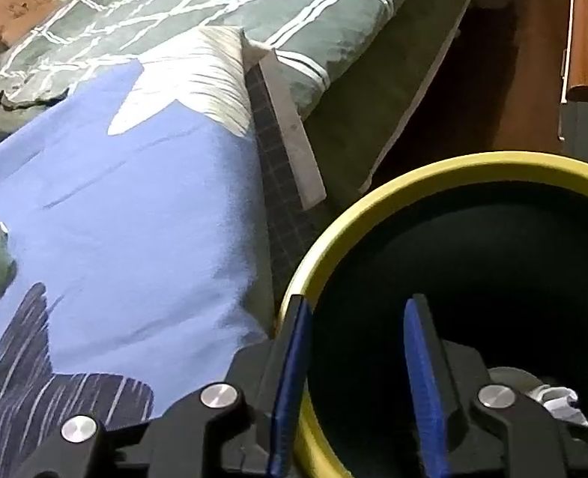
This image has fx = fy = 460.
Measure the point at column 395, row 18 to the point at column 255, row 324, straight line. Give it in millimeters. 947mm or so.
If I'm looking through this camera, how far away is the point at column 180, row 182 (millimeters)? Its depth is about 285mm.
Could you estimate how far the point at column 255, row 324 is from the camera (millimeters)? It's roughly 209mm from the lens.
